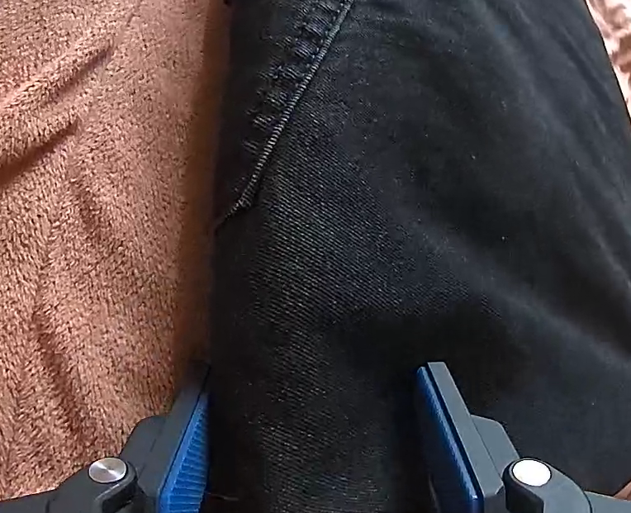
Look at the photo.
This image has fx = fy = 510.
Let me know the depth of the folded black pants seen at x=434, y=164. Round it.
Approximately 13cm.
need distance the folded black pants seen at x=434, y=164 to the point at x=144, y=46
Round it.
That's roughly 9cm.
How far is the point at x=532, y=149 located from the point at x=159, y=85? Round it.
It comes to 12cm.
The point at x=211, y=344 to the point at x=62, y=191, how far? Round it.
Around 5cm.
The point at x=183, y=365 from the point at x=424, y=59, distance? Round it.
Approximately 10cm.
